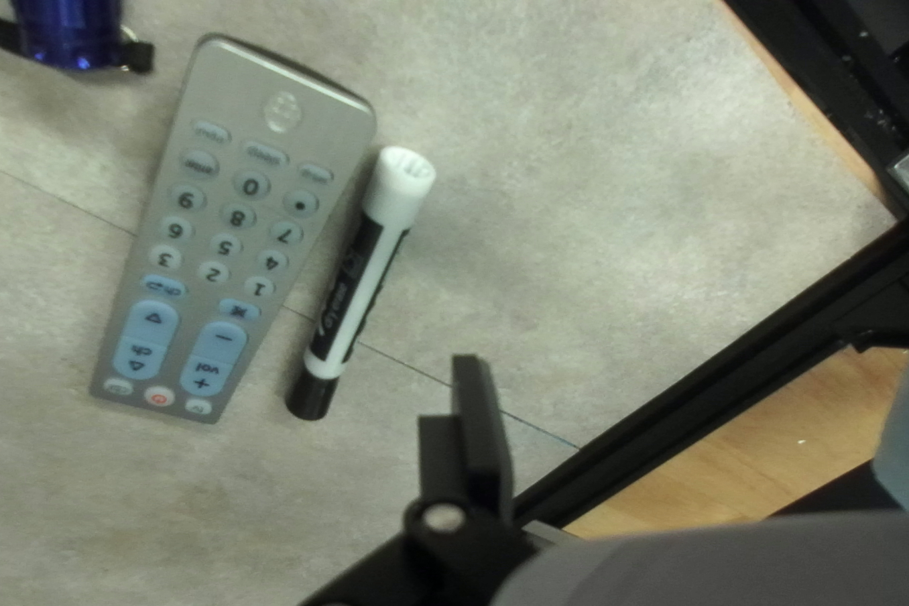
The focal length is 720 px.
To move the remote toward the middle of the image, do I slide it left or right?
Right.

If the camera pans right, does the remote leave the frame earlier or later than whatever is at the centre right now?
Earlier.

